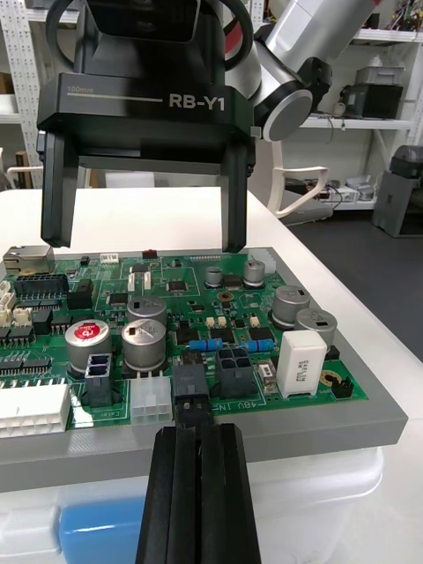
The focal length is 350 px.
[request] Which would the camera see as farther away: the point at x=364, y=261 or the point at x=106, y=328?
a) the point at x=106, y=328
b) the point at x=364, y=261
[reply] b)
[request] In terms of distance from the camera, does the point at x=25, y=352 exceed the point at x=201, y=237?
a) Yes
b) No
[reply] b)
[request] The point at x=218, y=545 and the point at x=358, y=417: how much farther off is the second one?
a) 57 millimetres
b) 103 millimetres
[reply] a)
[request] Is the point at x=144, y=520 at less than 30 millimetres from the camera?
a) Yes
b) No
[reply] b)
